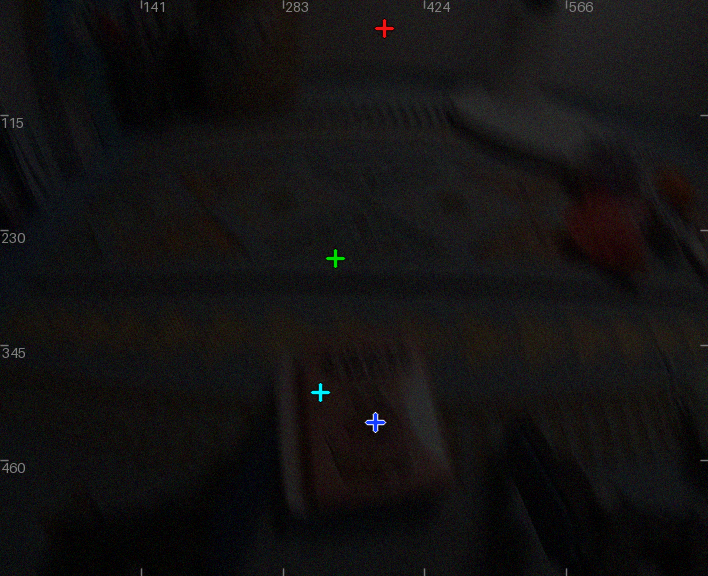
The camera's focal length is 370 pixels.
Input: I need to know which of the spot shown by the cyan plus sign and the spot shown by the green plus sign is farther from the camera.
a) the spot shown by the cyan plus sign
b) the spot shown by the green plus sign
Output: b
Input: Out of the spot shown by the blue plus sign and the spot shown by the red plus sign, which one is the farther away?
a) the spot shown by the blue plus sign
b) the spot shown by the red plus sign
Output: b
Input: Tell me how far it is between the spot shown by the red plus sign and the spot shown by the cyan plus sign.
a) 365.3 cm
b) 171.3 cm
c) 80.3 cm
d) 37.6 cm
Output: d
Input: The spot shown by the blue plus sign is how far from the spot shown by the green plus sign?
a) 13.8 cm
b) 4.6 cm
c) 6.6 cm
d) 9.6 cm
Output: d
